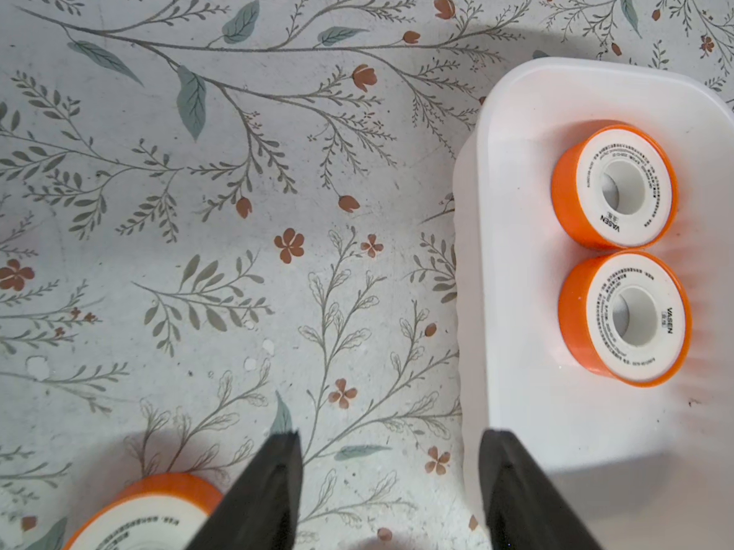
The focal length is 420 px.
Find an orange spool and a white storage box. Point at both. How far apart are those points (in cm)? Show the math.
Orange spool: at (614, 187), depth ~ 25.5 cm
White storage box: at (676, 463), depth ~ 24.3 cm
Difference across the image ~ 15.5 cm
Depth difference = 25.5 - 24.3 = 1.2 cm
Straight-line distance = sqrt(difference across the image**2 + depth difference**2) = sqrt(15.5**2 + 1.2**2) = 15.5 cm
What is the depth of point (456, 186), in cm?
23.7
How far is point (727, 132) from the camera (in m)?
0.225
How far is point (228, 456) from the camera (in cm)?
20.4
